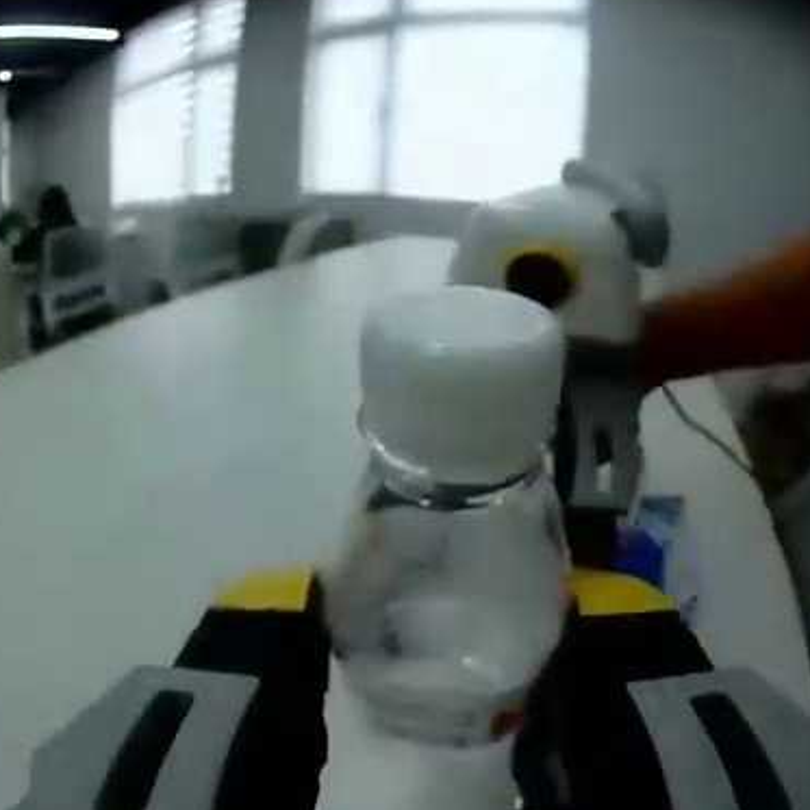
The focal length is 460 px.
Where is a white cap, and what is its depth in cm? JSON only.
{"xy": [459, 359], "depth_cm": 6.3}
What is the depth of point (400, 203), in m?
2.670
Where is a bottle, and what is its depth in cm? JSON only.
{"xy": [446, 602], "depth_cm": 7.5}
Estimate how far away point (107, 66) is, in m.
2.884
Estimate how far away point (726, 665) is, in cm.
24.1
